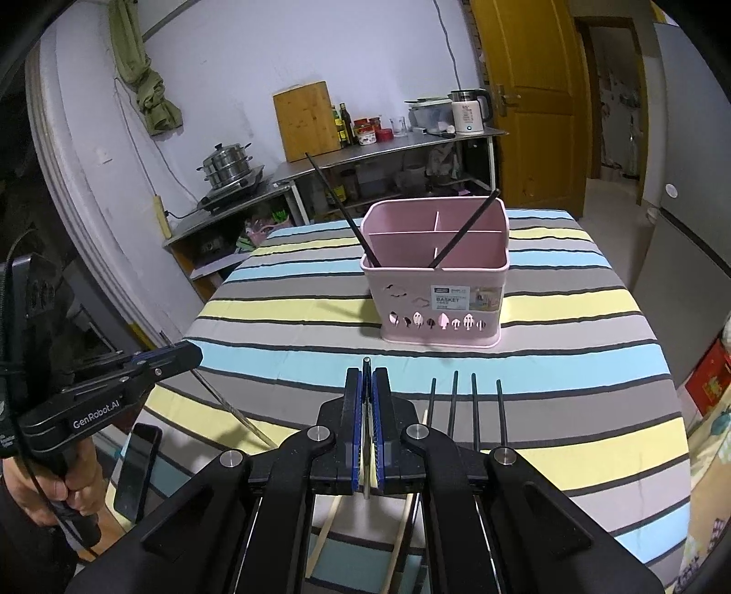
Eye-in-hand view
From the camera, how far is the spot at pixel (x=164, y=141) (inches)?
~46.5 inches.
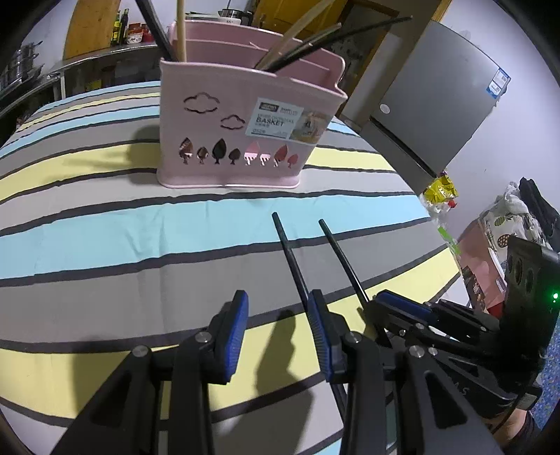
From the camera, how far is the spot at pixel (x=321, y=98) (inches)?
~5.4 inches.
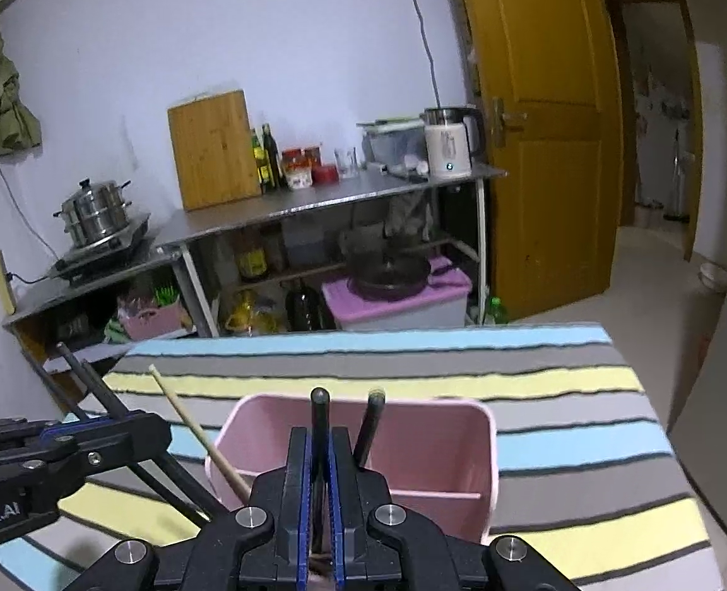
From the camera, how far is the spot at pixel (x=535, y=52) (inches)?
~48.0 inches.
